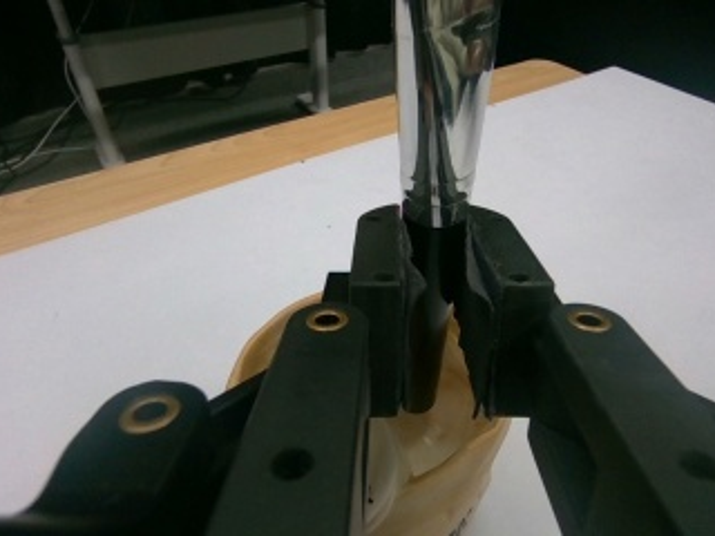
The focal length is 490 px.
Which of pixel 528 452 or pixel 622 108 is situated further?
pixel 622 108

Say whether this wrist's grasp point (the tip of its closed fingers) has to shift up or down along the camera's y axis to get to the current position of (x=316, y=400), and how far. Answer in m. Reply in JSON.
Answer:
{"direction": "down", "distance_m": 0.021}

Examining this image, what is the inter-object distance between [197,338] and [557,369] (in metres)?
0.200

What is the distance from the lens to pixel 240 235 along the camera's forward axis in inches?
11.70

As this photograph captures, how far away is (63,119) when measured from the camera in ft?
5.934

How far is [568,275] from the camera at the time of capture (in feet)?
0.889

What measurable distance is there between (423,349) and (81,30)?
68.41 inches

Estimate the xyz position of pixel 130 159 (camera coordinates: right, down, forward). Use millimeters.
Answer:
(-740, -356, 1648)

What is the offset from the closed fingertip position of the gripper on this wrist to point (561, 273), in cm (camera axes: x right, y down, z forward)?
(10.5, 0.8, 16.5)

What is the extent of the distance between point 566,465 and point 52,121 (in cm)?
211.9

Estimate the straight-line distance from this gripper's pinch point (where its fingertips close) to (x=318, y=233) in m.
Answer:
0.196

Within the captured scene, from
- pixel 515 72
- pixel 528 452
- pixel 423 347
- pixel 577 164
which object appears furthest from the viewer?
pixel 515 72

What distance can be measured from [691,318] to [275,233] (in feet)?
0.785

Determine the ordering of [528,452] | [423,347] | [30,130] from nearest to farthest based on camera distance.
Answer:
1. [423,347]
2. [528,452]
3. [30,130]

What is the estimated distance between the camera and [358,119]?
1.479ft

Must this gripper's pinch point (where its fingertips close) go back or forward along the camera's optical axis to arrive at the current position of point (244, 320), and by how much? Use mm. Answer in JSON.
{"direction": "forward", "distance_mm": 140}

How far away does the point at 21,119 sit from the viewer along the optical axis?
5.686ft

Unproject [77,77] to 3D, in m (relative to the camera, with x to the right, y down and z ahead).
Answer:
(-0.763, -0.523, 1.381)

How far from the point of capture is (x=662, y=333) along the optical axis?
238mm

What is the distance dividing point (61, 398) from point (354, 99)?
6.547 ft

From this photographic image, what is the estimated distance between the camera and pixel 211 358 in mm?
229

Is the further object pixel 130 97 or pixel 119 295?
pixel 130 97

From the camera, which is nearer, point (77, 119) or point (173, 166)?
point (173, 166)

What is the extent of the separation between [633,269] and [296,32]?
171.0 cm

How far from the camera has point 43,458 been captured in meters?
0.194

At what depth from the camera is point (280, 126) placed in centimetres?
44.1

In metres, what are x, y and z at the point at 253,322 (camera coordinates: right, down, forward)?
(-0.051, 0.027, 0.246)
